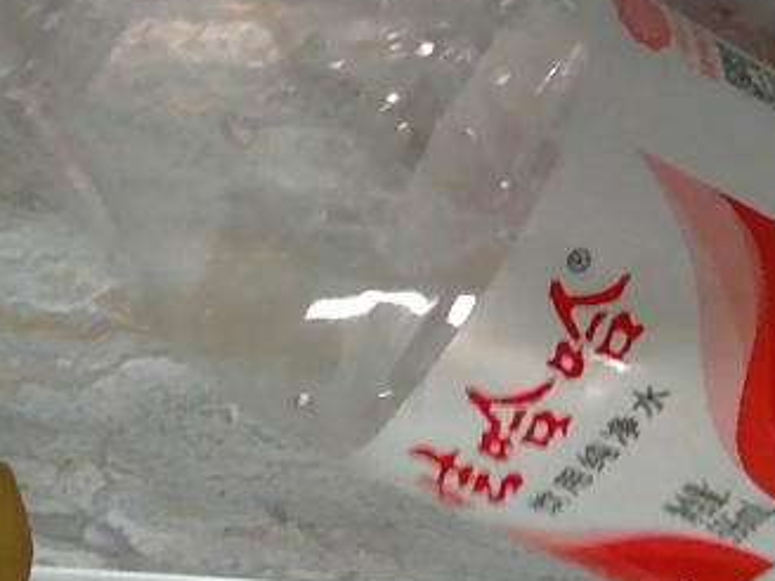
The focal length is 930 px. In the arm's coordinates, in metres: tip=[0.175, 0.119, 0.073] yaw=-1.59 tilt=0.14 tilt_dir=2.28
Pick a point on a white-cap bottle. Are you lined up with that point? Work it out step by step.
White-cap bottle: at (492, 296)
Going straight down, the gripper lands at: (485, 492)
Error right in the image ≈ 0.001 m
Error up in the image ≈ 0.023 m
Image right, in the arm's axes = (cos(yaw), sin(yaw)) = (cos(-1.59), sin(-1.59)) = (-0.019, -1.000)
Image up, in the arm's axes = (-sin(yaw), cos(yaw)) = (1.000, -0.019)
Move = error right · image right + error up · image up = 0.001 · (-0.019, -1.000) + 0.023 · (1.000, -0.019) = (0.023, -0.001) m
Target = tip + move = (0.175, 0.119) + (0.023, -0.001) = (0.198, 0.118) m
Distance to move = √(0.023² + (-0.001)²) = 0.023 m
Lined up (within 0.02 m)? 0.023 ≥ 0.02, so no
